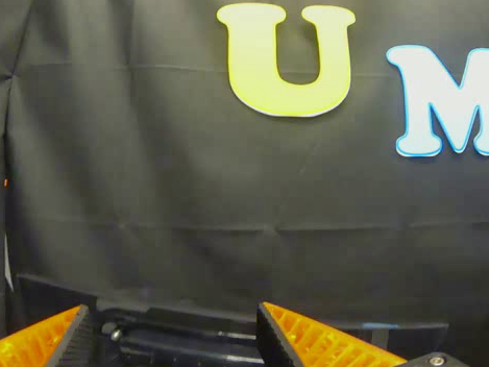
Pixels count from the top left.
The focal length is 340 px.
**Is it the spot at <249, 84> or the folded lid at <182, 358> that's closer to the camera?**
the folded lid at <182, 358>

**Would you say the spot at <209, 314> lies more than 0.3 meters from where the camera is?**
no

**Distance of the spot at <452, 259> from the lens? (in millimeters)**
~718 millimeters

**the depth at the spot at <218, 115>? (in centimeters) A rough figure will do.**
~74 centimeters

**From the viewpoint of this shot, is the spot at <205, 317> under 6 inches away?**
no

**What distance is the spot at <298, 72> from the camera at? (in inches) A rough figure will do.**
~30 inches

